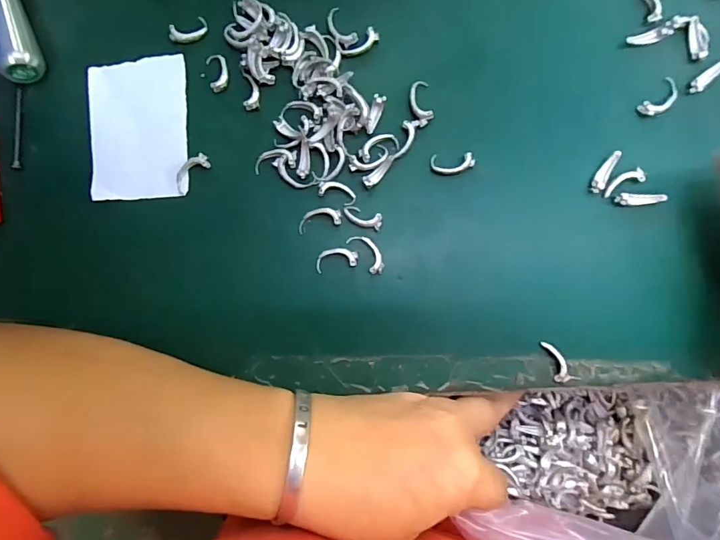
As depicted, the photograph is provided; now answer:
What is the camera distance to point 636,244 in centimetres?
23.7

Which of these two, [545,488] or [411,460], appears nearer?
[411,460]

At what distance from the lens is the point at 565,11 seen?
239mm

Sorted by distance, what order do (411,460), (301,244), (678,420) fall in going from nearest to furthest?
(411,460) < (301,244) < (678,420)

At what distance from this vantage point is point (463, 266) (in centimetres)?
23.7

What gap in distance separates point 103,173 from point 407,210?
16.4cm

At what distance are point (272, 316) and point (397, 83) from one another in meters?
0.137

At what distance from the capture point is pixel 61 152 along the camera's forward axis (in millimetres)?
236

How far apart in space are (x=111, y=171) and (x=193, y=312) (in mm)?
88

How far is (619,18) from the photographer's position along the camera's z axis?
239mm

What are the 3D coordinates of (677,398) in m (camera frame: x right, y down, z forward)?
(0.210, 0.086, 0.322)

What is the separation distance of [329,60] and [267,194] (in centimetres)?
7.7

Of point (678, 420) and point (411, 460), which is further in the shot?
point (678, 420)

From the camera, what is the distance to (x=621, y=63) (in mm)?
238

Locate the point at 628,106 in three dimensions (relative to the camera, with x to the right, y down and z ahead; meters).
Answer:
(0.132, -0.081, 0.237)

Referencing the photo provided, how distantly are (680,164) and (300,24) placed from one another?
20.4 cm

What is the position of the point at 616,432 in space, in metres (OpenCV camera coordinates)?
(0.167, 0.106, 0.312)

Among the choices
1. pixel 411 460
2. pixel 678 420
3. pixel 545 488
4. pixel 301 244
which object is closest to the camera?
pixel 411 460

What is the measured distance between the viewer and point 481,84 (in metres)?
0.236

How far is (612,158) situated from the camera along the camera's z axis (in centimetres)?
23.3

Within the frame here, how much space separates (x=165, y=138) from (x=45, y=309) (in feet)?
0.380

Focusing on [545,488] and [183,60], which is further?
[545,488]

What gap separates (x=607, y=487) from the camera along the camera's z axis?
0.309m
